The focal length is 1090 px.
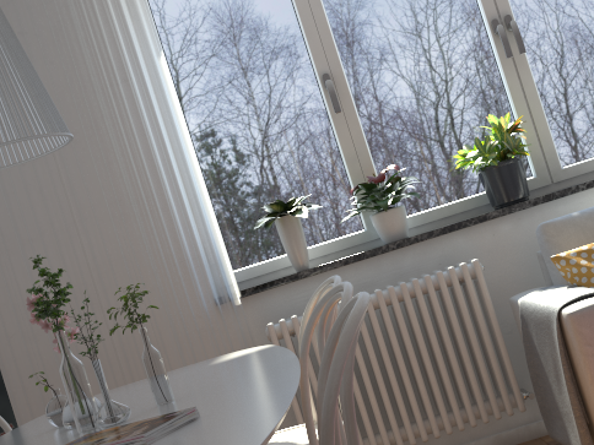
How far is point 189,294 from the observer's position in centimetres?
439

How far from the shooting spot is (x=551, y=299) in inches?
143

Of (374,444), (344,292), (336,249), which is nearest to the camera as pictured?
(344,292)

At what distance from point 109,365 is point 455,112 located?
6.01 ft

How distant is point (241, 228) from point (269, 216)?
0.97ft

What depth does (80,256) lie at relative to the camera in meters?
4.39

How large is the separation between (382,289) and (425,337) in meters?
0.26

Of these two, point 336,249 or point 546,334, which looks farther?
point 336,249

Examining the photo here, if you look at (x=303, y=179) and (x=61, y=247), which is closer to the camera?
(x=61, y=247)

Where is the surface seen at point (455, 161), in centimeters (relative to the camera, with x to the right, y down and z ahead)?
(68, -26, 474)

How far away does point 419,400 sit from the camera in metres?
4.46

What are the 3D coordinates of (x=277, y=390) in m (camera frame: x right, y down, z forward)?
(-0.04, 0.33, 2.11)

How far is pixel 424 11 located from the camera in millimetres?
4762

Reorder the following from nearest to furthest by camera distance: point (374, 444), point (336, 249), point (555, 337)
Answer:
point (555, 337), point (374, 444), point (336, 249)

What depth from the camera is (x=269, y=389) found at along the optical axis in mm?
2173

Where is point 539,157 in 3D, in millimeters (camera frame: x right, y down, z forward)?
(1033, -276, 4704)

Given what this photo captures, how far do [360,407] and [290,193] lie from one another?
103 cm

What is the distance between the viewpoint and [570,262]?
12.6 feet

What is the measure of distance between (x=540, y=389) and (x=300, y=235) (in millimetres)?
1160

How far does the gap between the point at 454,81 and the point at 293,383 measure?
2.85m

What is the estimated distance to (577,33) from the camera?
15.6ft

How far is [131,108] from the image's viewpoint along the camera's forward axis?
4.41 metres

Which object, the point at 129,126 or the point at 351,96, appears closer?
the point at 129,126
